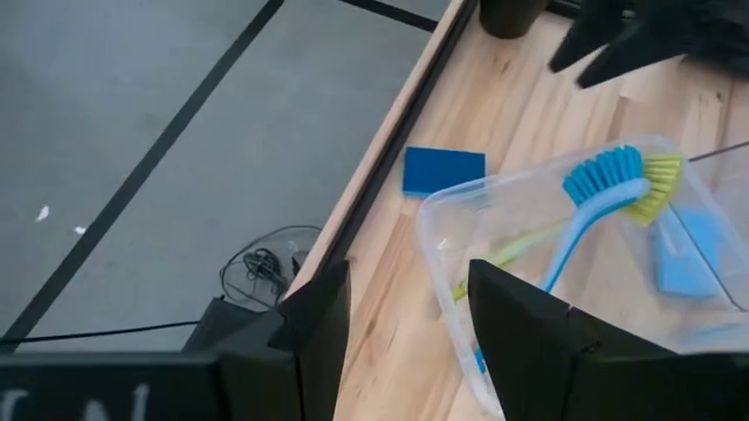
On a slide of this picture viewed from its reverse side, which way from the blue sponge seen at (440, 168) is the blue-handled brush seen at (617, 181), right or left? Answer in JSON.
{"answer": "left"}
Which of the two gets the smaller horizontal pixel coordinate, the blue-handled brush seen at (617, 181) or the blue sponge seen at (440, 168)? Answer in JSON.
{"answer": "the blue sponge"}
Which would a lidar pulse from the camera bounce back from sooner: the blue sponge seen at (440, 168) or the blue-handled brush seen at (617, 181)? Answer in JSON.
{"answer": "the blue-handled brush"}
